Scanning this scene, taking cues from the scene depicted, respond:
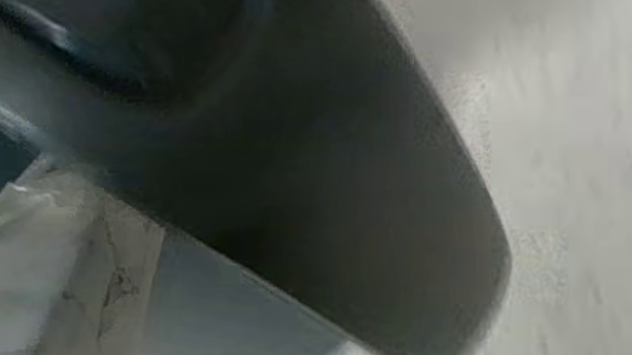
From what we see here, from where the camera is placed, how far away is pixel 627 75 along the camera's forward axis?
0.260 metres

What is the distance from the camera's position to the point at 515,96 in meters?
0.272

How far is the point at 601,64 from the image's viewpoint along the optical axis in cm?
26.5

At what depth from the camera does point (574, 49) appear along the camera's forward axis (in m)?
0.271

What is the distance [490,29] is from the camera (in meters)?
0.285

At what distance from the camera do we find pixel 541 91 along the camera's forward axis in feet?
0.882

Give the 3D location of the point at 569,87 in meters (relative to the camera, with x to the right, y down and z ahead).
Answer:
(0.090, -0.032, 0.266)

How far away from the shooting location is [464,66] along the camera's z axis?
28.3cm

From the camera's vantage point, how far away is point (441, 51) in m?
0.288

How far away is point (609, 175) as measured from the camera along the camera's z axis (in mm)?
250
